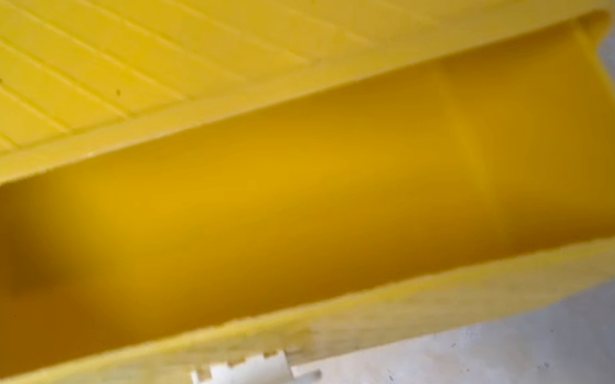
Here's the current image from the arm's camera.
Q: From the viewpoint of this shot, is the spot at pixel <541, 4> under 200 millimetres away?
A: Yes.
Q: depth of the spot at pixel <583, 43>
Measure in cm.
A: About 11.5 centimetres.
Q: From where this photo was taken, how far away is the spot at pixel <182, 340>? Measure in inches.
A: About 3.3 inches.
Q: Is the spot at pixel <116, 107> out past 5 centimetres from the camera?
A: Yes.
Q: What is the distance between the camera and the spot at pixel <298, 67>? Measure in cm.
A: About 10.2 centimetres.
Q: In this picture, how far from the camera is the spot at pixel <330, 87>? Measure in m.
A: About 0.100 metres.
